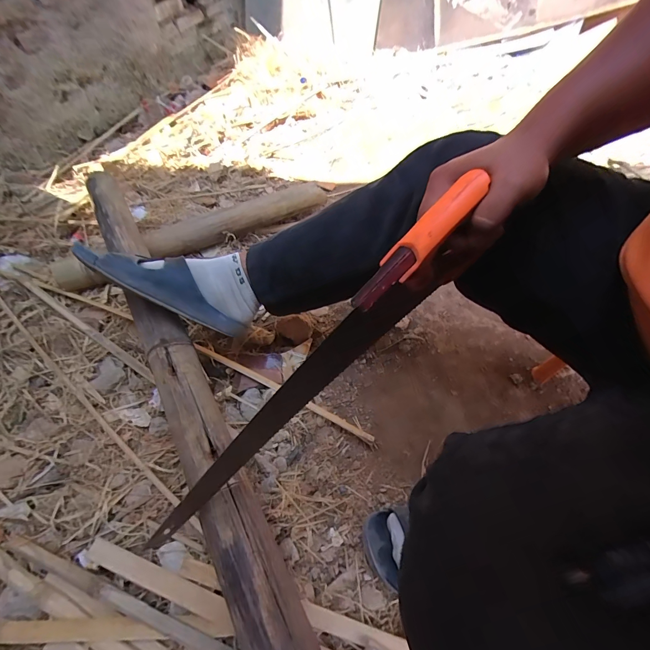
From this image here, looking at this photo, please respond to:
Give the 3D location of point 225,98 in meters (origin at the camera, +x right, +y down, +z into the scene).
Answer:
(-0.398, -0.903, 1.400)

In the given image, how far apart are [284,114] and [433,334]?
1.107 metres

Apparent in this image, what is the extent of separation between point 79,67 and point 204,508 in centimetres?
163.8

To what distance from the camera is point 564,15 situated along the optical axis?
144.6cm

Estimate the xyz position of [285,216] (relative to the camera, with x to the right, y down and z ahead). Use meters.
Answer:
(-0.103, -0.285, 0.920)

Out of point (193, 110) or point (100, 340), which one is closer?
point (100, 340)

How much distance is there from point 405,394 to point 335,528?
265 mm

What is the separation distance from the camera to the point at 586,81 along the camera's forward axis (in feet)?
0.960

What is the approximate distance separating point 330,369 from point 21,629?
496 millimetres

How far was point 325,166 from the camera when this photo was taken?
1.173m

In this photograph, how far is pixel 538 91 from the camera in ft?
4.768

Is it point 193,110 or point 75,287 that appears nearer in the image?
point 75,287

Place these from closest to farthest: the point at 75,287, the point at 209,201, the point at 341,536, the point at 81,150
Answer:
the point at 341,536 → the point at 75,287 → the point at 209,201 → the point at 81,150

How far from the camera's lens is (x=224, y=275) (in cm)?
54.4

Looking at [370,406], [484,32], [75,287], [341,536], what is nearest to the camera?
[341,536]

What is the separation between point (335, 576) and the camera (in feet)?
1.599

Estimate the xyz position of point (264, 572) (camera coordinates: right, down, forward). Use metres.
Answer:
(-0.064, 0.260, 0.369)

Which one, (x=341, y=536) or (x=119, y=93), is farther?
(x=119, y=93)

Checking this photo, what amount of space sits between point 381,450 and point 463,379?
21.9 cm

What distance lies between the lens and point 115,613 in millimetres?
440

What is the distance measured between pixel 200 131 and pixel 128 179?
0.927ft

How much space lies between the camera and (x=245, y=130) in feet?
4.031

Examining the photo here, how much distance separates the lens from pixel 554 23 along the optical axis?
4.818 ft
